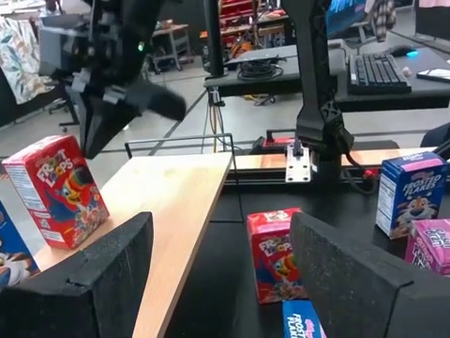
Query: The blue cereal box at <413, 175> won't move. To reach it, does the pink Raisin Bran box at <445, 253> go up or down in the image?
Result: up
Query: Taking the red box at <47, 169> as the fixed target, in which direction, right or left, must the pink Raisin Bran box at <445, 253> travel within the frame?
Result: left
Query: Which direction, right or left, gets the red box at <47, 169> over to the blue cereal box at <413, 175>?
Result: right
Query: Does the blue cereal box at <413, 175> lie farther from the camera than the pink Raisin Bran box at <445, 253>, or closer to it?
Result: farther
